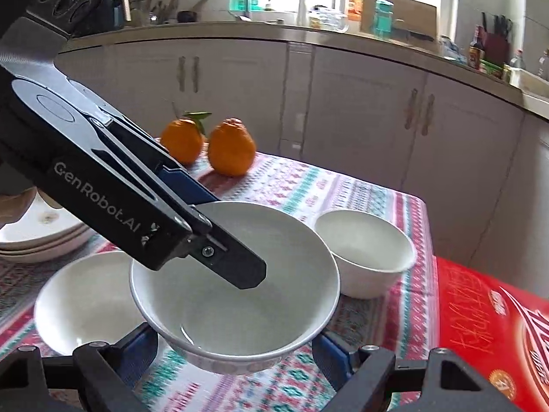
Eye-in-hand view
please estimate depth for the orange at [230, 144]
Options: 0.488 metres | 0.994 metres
0.488 metres
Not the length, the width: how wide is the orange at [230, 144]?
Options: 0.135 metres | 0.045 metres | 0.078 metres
0.078 metres
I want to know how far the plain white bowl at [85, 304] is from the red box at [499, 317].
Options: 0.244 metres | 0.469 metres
0.469 metres
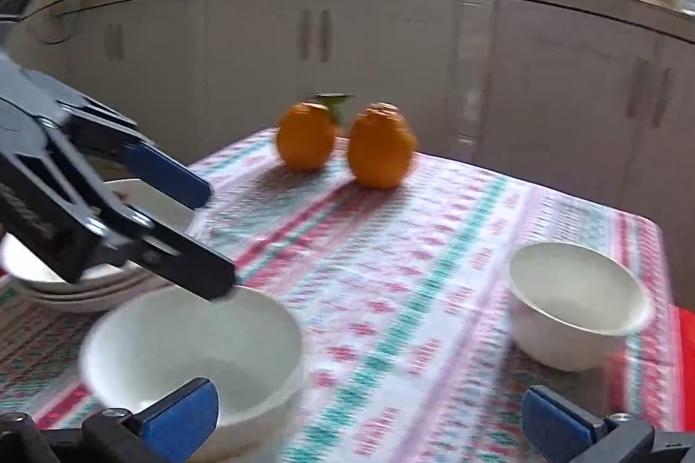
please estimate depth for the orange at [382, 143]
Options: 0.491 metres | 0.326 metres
0.491 metres
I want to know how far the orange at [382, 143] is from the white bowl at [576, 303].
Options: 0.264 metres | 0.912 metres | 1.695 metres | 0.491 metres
0.264 metres
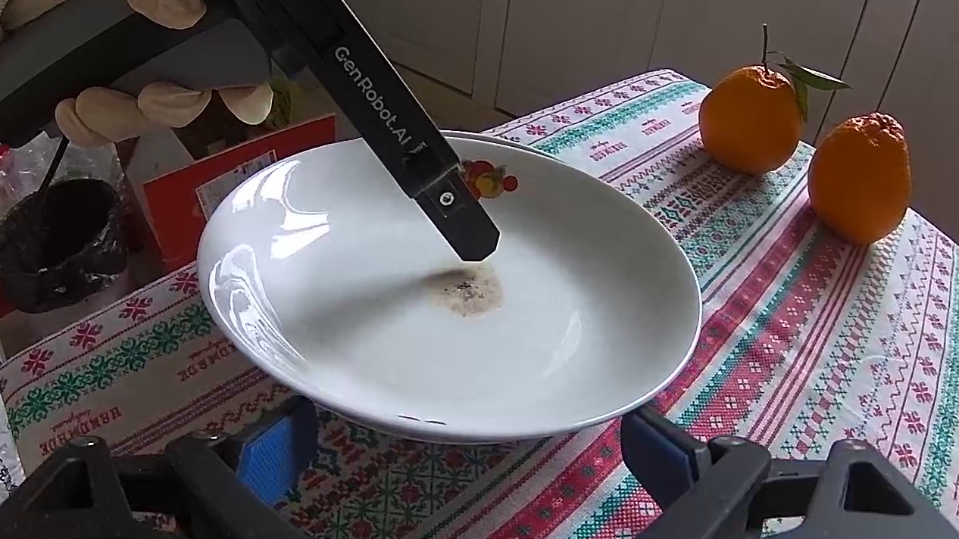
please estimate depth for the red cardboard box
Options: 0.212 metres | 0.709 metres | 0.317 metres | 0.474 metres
0.709 metres
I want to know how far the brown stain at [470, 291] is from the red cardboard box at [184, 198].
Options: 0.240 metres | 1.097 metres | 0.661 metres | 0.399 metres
0.661 metres
